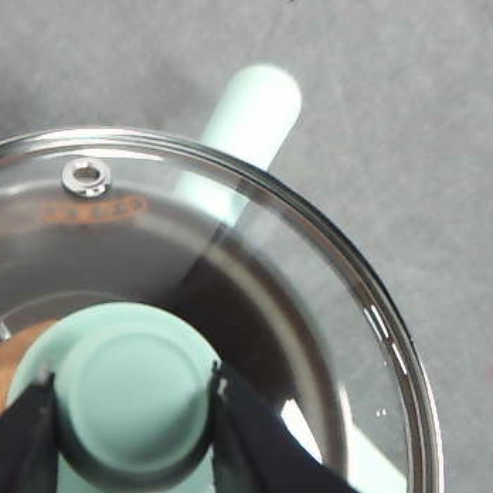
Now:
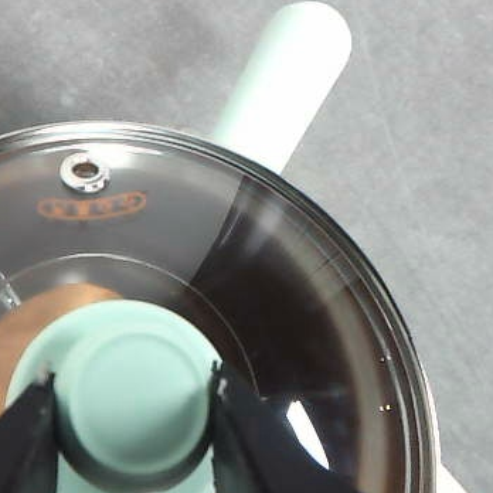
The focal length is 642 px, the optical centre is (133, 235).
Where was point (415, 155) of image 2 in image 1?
[389, 192]
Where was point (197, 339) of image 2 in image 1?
moved
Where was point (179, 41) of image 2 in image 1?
[165, 95]
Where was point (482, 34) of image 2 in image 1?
[450, 79]
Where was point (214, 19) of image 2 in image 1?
[198, 74]
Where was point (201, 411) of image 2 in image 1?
moved
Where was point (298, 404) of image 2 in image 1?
hidden
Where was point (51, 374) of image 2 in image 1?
on the gripper
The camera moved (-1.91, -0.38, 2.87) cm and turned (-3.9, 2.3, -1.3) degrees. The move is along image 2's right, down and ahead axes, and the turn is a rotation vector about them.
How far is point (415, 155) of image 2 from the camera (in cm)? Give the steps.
Same point in image 1: (389, 192)
Lens distortion: small
Corrected for the turn = (389, 192) rotated by (3.9, -2.3, 1.3) degrees = (363, 154)
Parallax in x = 363 − 415 = -52 px
Pixels from centre = 363 − 133 = 230 px
Depth = (focal length × move right − pixels from centre × move ahead) ÷ parallax = (642 × (-1.91) − 230 × 2.87) ÷ (-52) = (-1226.22 − 660.1) ÷ (-52) = -1886.32 ÷ (-52) = 36.3 cm
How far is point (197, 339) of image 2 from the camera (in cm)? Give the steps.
Same point in image 1: it moved, so can't triangulate
Depth by eye ≈ 12.4 cm
